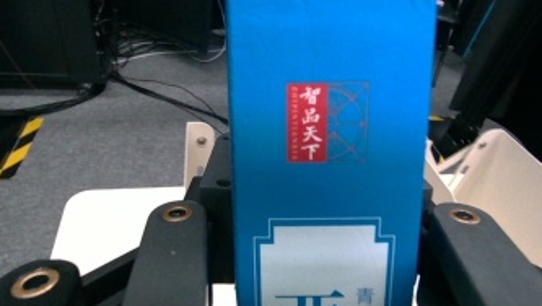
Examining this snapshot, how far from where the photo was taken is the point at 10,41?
4.306 ft

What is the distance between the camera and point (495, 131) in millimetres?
378

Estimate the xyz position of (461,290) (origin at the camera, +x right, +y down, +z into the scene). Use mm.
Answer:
(33, 24, 62)

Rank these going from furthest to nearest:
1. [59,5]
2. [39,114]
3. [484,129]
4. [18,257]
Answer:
[484,129], [39,114], [59,5], [18,257]

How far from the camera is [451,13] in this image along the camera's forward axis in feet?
6.40

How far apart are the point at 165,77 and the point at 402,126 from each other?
1.84m

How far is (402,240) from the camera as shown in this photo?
6.9 cm

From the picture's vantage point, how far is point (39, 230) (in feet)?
3.50

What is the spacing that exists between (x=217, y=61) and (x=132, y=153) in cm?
84.1

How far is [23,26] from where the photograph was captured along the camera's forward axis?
1289mm

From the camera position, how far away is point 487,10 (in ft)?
6.75

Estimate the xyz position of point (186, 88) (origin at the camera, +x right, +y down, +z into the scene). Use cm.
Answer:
(-41.7, -31.8, 173.2)

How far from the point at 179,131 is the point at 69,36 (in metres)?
0.56

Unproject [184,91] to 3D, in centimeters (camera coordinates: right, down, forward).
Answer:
(-41.8, -29.7, 170.6)

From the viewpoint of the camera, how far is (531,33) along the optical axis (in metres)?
1.32

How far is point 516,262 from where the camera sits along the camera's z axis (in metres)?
0.06

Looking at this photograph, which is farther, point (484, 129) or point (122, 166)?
point (484, 129)

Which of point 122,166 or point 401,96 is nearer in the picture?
point 401,96

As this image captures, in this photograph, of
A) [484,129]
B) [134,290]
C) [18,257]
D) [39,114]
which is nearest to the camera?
[134,290]

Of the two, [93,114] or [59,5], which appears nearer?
[59,5]

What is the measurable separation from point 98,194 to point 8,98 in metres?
1.38

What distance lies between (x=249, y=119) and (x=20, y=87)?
1.79 m

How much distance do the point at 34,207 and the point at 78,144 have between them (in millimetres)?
308
